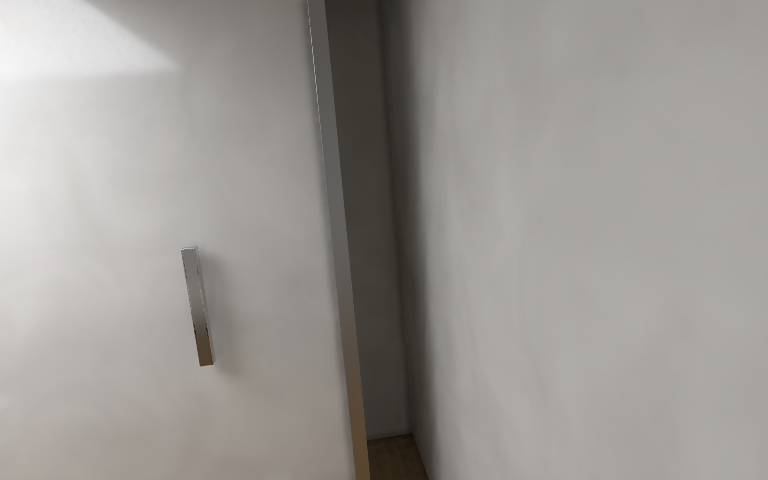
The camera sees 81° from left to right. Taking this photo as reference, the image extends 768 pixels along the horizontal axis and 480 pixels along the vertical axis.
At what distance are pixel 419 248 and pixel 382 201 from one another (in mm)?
616

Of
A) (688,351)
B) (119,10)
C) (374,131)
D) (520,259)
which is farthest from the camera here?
(374,131)

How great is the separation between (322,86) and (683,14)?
129.4 centimetres

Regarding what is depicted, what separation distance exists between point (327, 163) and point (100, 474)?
4.998ft

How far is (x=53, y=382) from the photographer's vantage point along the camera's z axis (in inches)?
67.19

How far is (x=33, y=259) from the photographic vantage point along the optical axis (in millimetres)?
1625

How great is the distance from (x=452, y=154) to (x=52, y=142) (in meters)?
1.38

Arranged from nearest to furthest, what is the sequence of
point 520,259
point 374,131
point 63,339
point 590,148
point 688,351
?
1. point 688,351
2. point 590,148
3. point 520,259
4. point 63,339
5. point 374,131

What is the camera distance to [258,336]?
178.7cm

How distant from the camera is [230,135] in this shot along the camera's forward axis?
5.408 ft

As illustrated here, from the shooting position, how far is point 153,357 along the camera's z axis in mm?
1743

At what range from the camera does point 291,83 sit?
1648 mm

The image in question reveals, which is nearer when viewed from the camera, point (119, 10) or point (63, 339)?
point (119, 10)

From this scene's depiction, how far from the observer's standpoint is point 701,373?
51.5cm

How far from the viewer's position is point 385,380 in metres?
2.75

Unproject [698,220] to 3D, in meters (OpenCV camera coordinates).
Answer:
(0.346, -0.021, 0.498)

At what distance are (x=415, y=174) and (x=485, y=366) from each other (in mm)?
945

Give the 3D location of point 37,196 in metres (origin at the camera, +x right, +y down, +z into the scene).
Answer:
(-1.221, -0.153, 1.593)

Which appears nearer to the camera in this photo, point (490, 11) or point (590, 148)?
point (590, 148)

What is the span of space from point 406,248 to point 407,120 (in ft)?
2.24

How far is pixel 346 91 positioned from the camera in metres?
2.44

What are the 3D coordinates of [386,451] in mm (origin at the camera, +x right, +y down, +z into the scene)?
(15, 1256, 2683)

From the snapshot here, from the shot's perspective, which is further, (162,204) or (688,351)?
(162,204)
